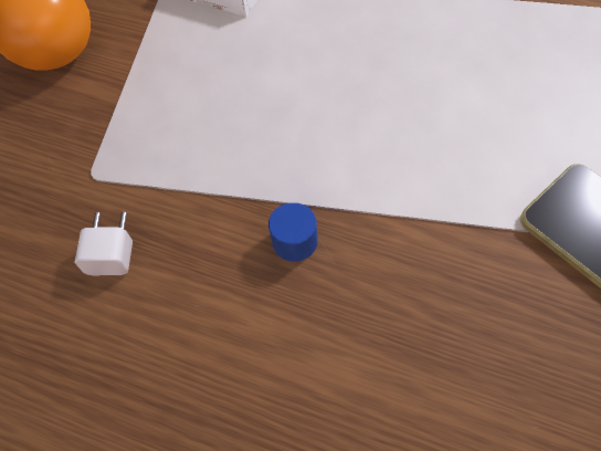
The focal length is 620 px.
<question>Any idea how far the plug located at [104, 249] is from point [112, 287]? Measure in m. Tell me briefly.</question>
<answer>Around 0.031 m, point to point.</answer>
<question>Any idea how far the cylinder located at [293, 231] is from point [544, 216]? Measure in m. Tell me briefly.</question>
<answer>Around 0.176 m, point to point.</answer>
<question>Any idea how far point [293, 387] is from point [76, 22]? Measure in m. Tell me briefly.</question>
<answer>Around 0.331 m, point to point.</answer>
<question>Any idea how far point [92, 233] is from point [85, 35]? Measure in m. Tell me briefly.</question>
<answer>Around 0.186 m, point to point.</answer>
